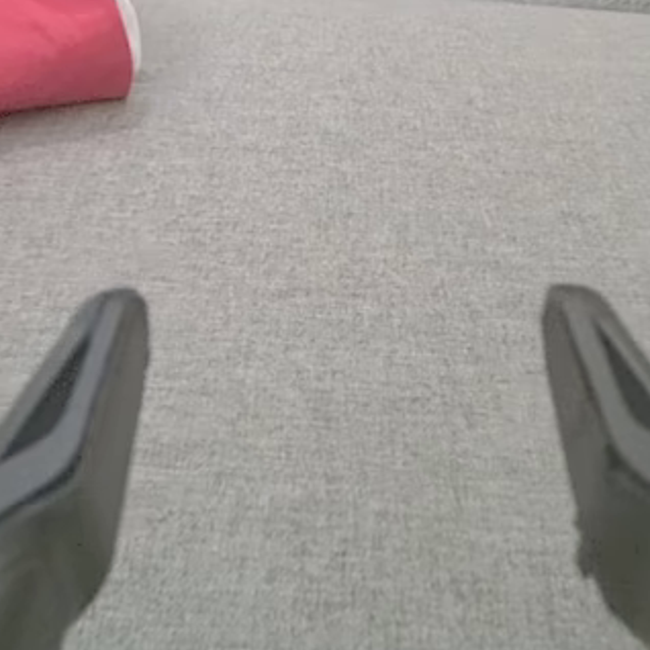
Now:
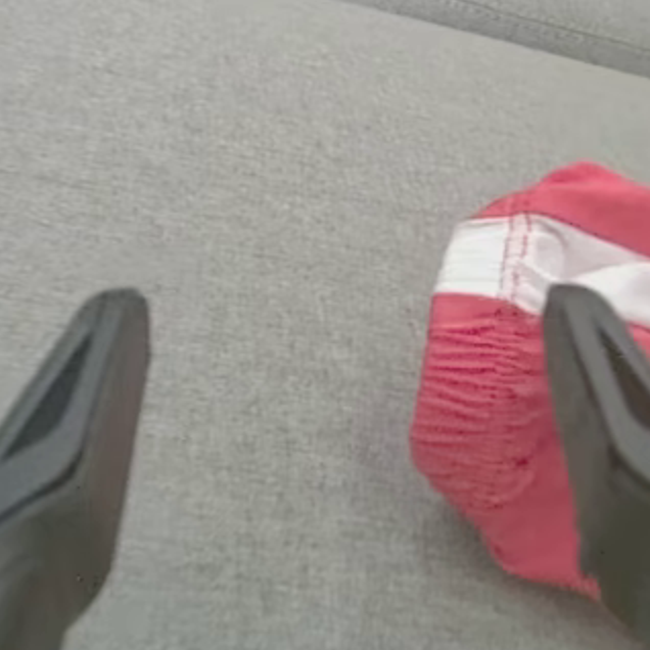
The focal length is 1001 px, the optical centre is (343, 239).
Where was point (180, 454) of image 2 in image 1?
[385, 325]
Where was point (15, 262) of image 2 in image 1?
[235, 207]
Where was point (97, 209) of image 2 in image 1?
[292, 165]
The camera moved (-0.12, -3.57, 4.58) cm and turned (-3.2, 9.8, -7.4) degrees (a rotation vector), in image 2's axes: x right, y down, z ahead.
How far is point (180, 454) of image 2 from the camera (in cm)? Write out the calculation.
Same point in image 1: (385, 325)
Lens distortion: small
Without the rotation = (385, 325) rotated by (3.2, -9.8, 7.4) degrees = (206, 263)
Disparity in y = 263 - 454 = -191 px
Pixels from centre = 263 - 239 = 24 px
Depth = (focal length * move down - pixels from centre * move ahead) / disparity = (1001 * (-3.57) - 24 * 4.58) / (-191) = (-3573.57 - 109.92) / (-191) = -3683.49 / (-191) = 19.3 cm
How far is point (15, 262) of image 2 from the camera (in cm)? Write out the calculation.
Same point in image 1: (235, 207)
Lens distortion: small
Without the rotation = (235, 207) rotated by (3.2, -9.8, 7.4) degrees = (65, 123)
Disparity in y = 123 - 262 = -139 px
Pixels from centre = 123 - 239 = -116 px
Depth = (focal length * move down - pixels from centre * move ahead) / disparity = (1001 * (-3.57) - (-116) * 4.58) / (-139) = (-3573.57 - (-531.28)) / (-139) = -3042.29 / (-139) = 21.9 cm
